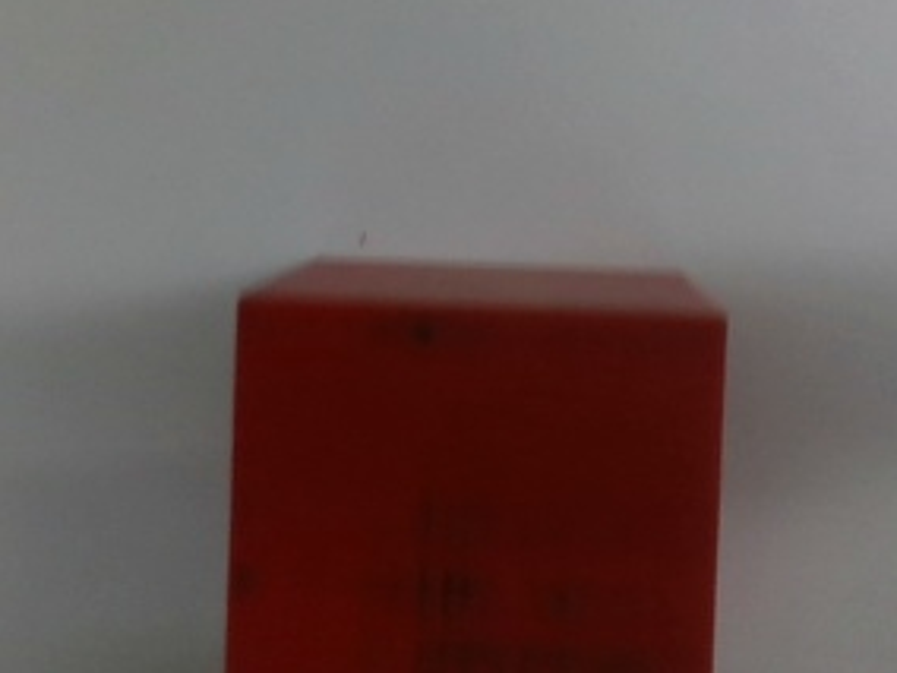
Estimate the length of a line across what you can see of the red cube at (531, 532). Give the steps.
Actual size ≈ 5.2 cm
Edge pixels: (230, 521), (716, 539)
Size in the image = √((716 − 230)² + (539 − 521)²) = 486 px
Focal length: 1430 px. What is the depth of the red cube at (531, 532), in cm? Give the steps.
Depth = focal length × actual size / size in the image = 1430 × 5.2 / 486 = 15.3 cm
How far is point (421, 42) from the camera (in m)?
0.198
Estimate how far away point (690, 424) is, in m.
0.153
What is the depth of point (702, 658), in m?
0.154
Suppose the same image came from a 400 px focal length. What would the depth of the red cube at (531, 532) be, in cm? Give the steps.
Depth = focal length × actual size / size in the image = 400 × 5.2 / 486 = 4.3 cm
